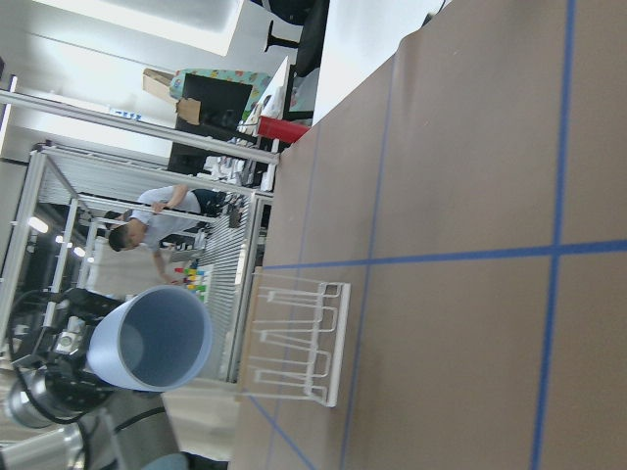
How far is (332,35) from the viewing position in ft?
5.250

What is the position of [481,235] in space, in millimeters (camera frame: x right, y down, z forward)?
(205, 2, 552)

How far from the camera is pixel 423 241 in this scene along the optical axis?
26.34 inches

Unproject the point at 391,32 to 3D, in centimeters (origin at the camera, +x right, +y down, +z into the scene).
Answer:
(19.3, -50.0, 112.5)

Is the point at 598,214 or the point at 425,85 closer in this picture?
the point at 598,214

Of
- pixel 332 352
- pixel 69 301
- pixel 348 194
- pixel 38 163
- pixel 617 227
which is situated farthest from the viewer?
pixel 38 163

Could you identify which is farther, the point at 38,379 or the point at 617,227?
the point at 38,379

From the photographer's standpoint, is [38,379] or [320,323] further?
[320,323]

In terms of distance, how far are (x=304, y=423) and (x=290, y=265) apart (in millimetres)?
440

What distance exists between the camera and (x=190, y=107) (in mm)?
2363

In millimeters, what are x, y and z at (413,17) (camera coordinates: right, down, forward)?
(227, -490, 1022)

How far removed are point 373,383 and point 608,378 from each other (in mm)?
405

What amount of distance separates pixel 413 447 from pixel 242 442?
932 mm

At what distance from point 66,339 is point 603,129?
0.565 m

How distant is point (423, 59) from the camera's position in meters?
0.757

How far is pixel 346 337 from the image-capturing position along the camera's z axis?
2.815ft

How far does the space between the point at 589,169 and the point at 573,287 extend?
0.368ft

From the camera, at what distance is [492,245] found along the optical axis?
0.533 m

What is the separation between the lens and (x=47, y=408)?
476 millimetres

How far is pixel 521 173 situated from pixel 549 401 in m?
0.241

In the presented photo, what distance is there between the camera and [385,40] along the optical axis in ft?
3.795

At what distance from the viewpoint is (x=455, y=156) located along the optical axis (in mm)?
630

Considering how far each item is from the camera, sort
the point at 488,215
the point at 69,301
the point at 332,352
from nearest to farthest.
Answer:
the point at 69,301 < the point at 488,215 < the point at 332,352
